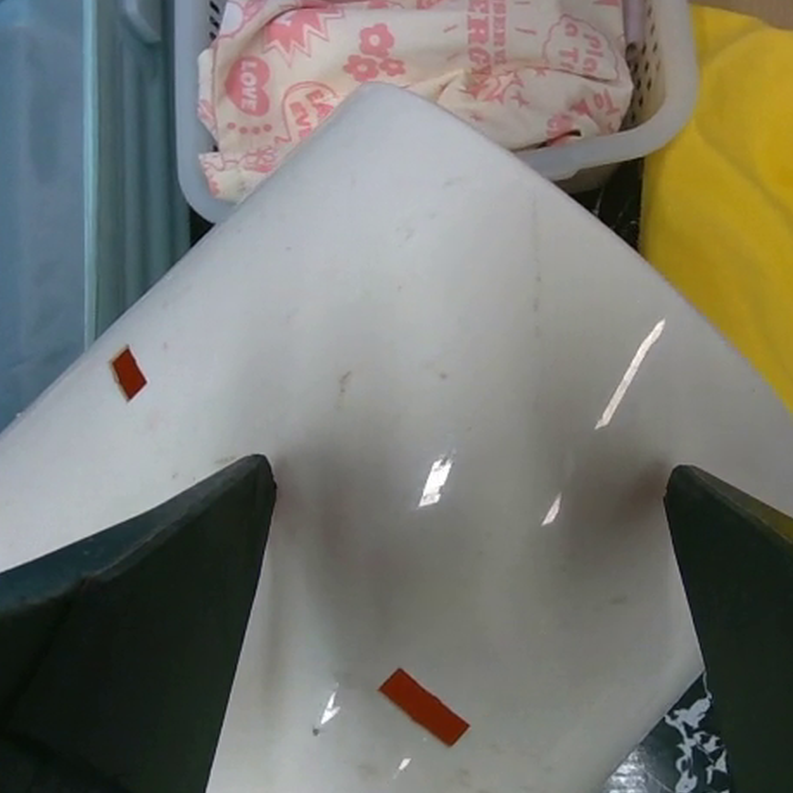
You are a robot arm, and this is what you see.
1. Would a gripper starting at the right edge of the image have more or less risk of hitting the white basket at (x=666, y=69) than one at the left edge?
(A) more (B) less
A
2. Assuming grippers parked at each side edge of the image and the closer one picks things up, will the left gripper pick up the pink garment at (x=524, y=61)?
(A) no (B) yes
A
